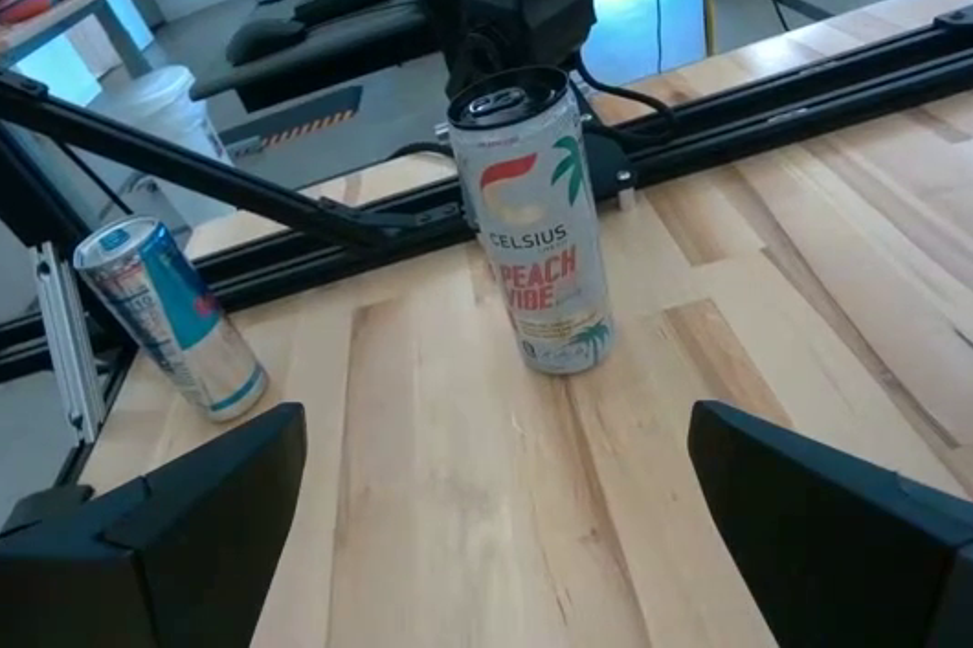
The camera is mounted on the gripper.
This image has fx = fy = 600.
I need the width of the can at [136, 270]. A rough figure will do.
2 in
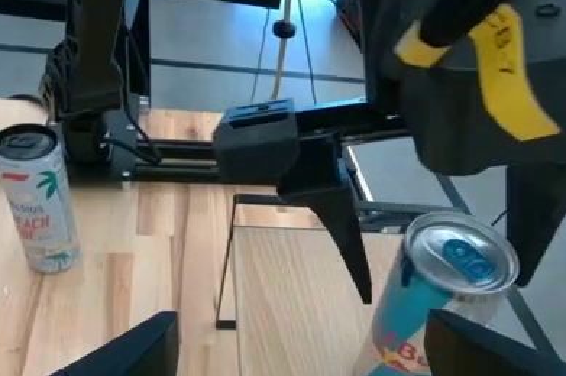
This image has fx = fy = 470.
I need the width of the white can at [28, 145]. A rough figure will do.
2 in
